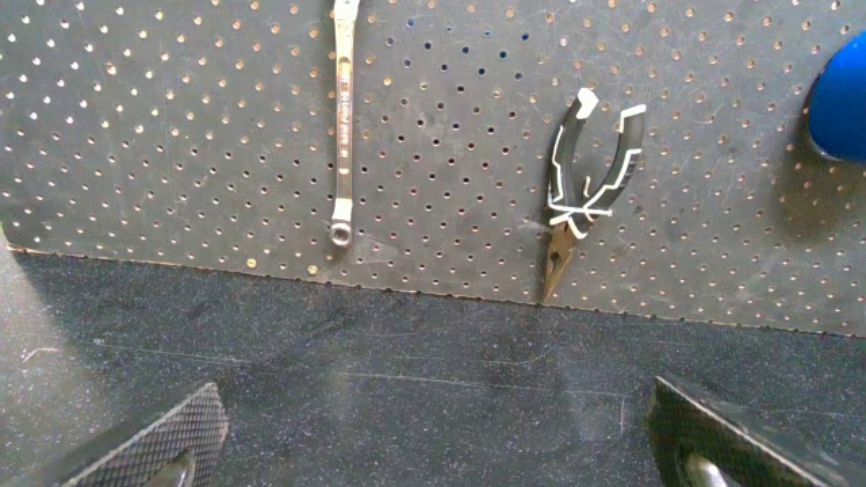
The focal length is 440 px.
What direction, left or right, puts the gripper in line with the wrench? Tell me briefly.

Confirmed: left.

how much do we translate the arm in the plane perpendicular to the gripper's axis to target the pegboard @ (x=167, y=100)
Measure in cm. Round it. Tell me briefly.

About 20 centimetres to the left and 3 centimetres up.

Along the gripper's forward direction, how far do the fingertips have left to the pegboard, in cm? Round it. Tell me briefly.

Roughly 25 centimetres ahead of the tips.

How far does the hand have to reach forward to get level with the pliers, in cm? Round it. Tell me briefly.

About 23 centimetres along the axis.

